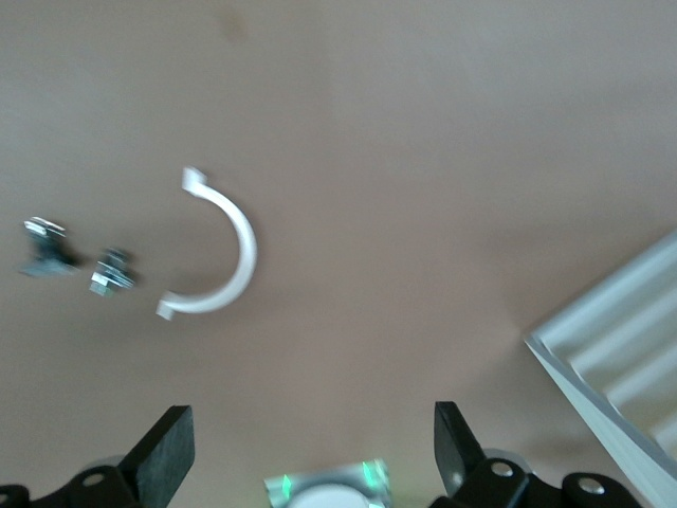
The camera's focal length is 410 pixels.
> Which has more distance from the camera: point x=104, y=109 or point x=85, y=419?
Point x=85, y=419
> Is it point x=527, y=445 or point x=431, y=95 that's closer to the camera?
Point x=431, y=95
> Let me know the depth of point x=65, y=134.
473 mm
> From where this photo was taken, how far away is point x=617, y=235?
564 mm
